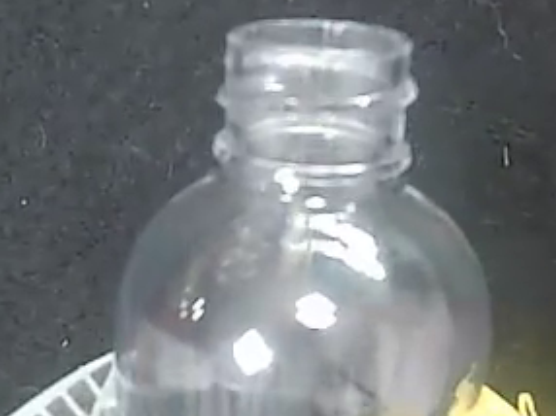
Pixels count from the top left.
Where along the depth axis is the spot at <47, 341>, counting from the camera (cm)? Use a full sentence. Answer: The range from the camera to the spot at <47, 341> is 16.3 cm.
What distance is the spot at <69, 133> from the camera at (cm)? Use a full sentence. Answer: From the viewpoint of this photo, the spot at <69, 133> is 15.7 cm away.
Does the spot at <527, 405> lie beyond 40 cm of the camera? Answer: no
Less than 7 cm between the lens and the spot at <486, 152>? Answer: no
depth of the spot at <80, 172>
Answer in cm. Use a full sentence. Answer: The range from the camera to the spot at <80, 172> is 15.8 cm.
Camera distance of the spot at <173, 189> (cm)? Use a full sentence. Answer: The depth of the spot at <173, 189> is 15.7 cm.
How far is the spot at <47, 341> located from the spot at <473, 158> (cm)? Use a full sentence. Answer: The real-world distance between the spot at <47, 341> and the spot at <473, 158> is approximately 8.4 cm.
